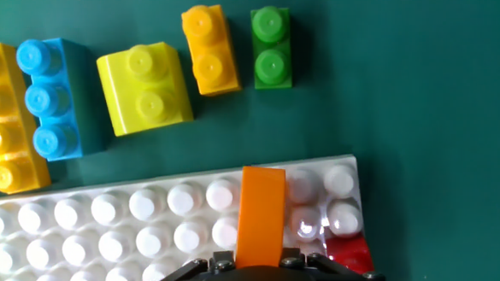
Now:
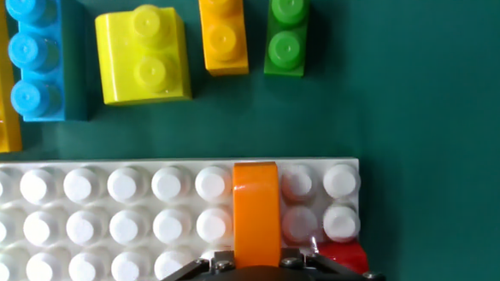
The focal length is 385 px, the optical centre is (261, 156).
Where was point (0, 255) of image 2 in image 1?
[46, 276]
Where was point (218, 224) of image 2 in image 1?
[231, 231]
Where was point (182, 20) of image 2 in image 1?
[175, 49]
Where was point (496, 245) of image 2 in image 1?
[495, 221]
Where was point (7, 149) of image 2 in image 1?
[38, 185]
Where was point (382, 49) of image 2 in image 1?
[365, 50]
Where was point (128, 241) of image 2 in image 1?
[154, 254]
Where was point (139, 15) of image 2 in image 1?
[133, 55]
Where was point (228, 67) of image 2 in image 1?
[220, 89]
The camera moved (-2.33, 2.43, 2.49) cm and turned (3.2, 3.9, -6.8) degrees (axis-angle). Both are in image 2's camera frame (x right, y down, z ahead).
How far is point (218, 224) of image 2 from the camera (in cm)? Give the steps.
In image 1: (231, 231)
Lens distortion: small
Corrected for the turn = (231, 231) rotated by (-3.2, -3.9, 6.8) degrees = (194, 249)
Parallax in y = 249 - 224 = 25 px
Pixels from centre = 249 - 156 = 93 px
Depth = (focal length × move down - pixels from centre × move ahead) / parallax = (385 × 2.43 - 93 × 2.49) / 25 = (935.55 - 231.57) / 25 = 703.98 / 25 = 28.2 cm
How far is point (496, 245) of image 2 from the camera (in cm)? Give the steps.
In image 1: (495, 221)
Lens distortion: small
Corrected for the turn = (495, 221) rotated by (-3.2, -3.9, 6.8) degrees = (453, 266)
Parallax in x = 453 - 496 = -43 px
Pixels from centre = 453 - 261 = 192 px
Depth = (focal length × move right - pixels from centre × move ahead) / parallax = (385 × (-2.33) - 192 × 2.49) / (-43) = (-897.05 - 478.08) / (-43) = -1375.13 / (-43) = 32.0 cm
